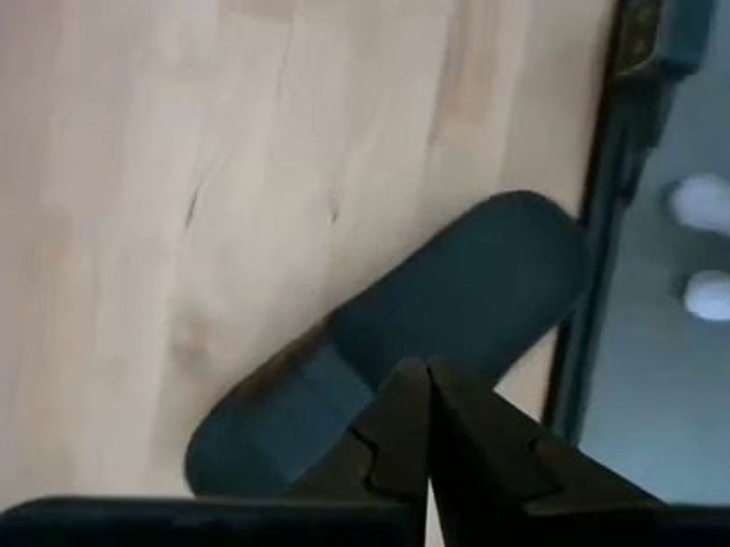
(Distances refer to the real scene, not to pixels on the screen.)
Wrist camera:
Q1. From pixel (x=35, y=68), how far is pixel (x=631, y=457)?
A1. It comes to 44.9 cm.

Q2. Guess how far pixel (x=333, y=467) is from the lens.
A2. Estimated at 6.2 cm.

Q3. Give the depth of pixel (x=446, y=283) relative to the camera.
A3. I'd estimate 31.8 cm.

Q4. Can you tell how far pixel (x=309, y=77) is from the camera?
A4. Close to 34.7 cm.

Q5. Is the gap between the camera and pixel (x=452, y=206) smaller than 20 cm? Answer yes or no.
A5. no

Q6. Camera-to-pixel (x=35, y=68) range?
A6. Its depth is about 34.5 cm.

